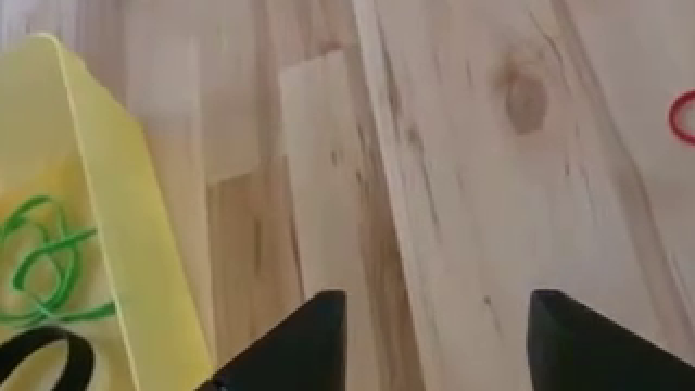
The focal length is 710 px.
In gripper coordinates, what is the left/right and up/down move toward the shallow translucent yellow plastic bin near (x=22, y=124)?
Shift 19.1 cm left and 2.5 cm down.

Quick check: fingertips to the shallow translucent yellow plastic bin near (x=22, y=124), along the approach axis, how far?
Roughly 24.2 cm.

